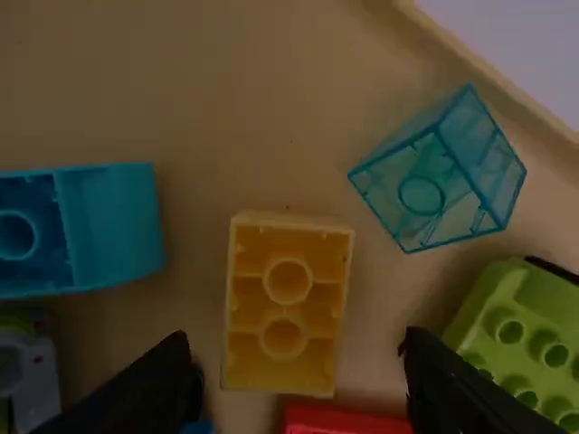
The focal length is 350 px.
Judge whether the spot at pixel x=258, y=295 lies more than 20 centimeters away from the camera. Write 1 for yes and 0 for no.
0

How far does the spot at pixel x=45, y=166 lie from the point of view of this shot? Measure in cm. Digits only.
10.8

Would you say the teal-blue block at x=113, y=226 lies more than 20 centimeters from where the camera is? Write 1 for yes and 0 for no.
0

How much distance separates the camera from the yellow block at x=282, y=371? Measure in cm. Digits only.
9.8

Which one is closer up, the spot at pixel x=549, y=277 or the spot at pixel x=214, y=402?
spot at pixel x=549, y=277

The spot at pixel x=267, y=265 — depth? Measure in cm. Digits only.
9.3

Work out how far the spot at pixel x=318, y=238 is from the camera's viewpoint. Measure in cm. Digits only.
9.4

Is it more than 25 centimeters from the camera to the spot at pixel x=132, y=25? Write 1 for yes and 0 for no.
0

